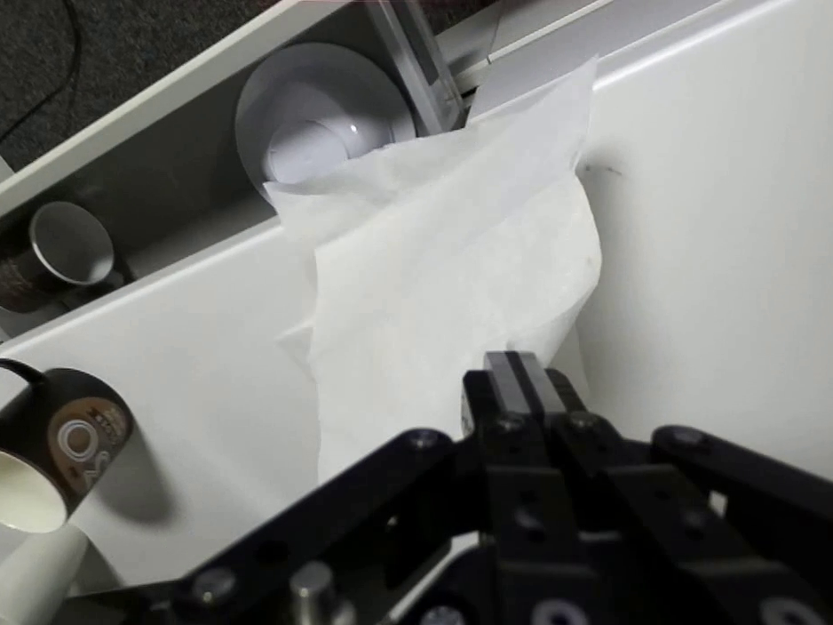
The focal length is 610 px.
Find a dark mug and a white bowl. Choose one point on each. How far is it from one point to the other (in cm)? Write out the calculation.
Dark mug: pixel (24, 266), depth ≈ 58.1 cm
White bowl: pixel (322, 108), depth ≈ 48.6 cm
Difference across the image ≈ 31.9 cm
Depth difference = 58.1 - 48.6 = 9.5 cm
Total distance = √(difference across the image² + depth difference²) = √(31.9² + 9.5²) = 33.3 cm
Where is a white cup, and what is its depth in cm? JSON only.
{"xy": [29, 578], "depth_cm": 54.6}
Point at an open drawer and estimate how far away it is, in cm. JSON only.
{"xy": [99, 133], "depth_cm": 42.9}
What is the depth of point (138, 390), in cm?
47.5
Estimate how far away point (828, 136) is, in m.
0.286
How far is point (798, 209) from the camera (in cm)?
30.6
